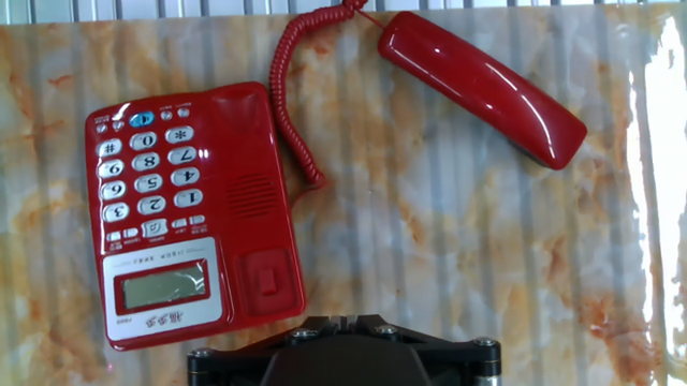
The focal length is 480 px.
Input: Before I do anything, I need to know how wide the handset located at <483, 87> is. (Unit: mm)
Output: 46 millimetres.
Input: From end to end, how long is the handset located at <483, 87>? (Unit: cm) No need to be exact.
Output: 19 centimetres.
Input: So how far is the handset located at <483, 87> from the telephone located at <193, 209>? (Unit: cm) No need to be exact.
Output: 26 centimetres.
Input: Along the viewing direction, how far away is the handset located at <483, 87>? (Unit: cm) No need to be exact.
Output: 40 centimetres.
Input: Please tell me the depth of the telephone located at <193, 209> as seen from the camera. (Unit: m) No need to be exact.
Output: 0.40 metres.
